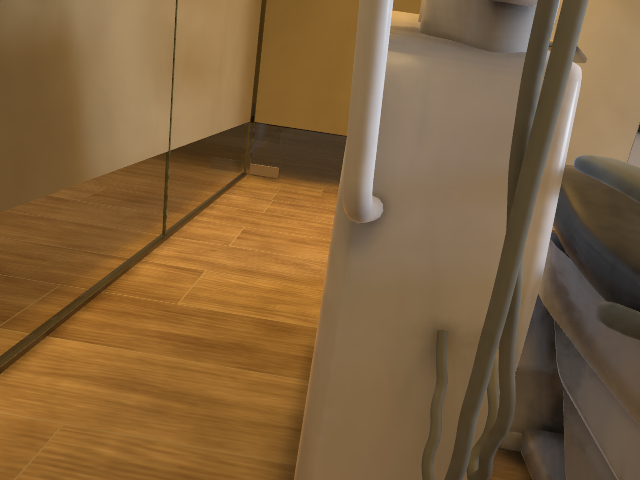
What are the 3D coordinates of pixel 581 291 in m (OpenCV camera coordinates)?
(0.346, 0.068, 0.688)

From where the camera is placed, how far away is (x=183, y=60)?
161.4cm

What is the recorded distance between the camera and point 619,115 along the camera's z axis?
2.135 meters

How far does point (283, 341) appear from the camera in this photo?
1.174m

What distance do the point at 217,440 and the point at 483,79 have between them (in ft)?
2.186

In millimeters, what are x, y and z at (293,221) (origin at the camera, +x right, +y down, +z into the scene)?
(-107, -75, 2104)

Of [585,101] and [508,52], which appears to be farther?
[585,101]

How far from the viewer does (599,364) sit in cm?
62.1

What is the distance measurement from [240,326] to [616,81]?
72.65 inches

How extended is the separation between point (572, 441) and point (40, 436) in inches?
30.57

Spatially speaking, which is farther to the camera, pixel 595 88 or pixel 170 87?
pixel 595 88

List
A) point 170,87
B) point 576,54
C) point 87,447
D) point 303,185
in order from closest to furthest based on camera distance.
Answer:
1. point 87,447
2. point 576,54
3. point 170,87
4. point 303,185

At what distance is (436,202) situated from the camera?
56.7cm

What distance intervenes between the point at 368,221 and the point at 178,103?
1.279 metres

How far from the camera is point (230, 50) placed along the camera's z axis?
213.5 cm

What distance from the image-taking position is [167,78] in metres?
1.507

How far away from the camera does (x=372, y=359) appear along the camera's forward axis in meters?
0.610

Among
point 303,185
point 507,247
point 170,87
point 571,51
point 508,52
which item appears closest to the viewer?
point 571,51

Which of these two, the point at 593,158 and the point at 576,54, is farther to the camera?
the point at 576,54

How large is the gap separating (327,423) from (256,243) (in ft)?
3.899

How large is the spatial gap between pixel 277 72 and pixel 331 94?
0.298 meters

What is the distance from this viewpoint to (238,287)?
1419 mm

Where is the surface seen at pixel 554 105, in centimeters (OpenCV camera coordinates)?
(12.3, -7.1, 27.4)
